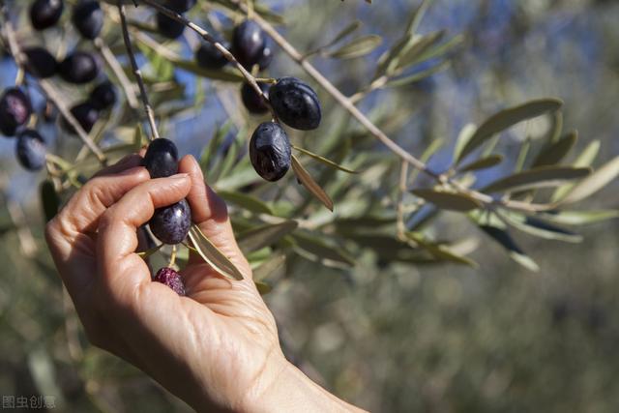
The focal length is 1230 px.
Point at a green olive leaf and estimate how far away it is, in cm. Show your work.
Pixel: (508, 122)
Endpoints: (456, 160), (557, 99)
Span in the image = √((557 - 456)² + (160 - 99)²) = 118 px
Physical span ≈ 5.1 cm
Distance from the camera = focal length × physical span / span in the image = 1230 × 5.1 / 118 = 53.2 cm
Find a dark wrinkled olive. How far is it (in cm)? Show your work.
Pixel: (270, 151)
Endpoints: (267, 122), (273, 181)
Span in the image = √((273 - 267)² + (181 - 122)²) = 59 px
Physical span ≈ 2.0 cm
Distance from the camera = focal length × physical span / span in the image = 1230 × 2.0 / 59 = 41.7 cm
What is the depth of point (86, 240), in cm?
44.9
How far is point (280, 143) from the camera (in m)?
0.406
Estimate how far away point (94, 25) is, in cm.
56.3
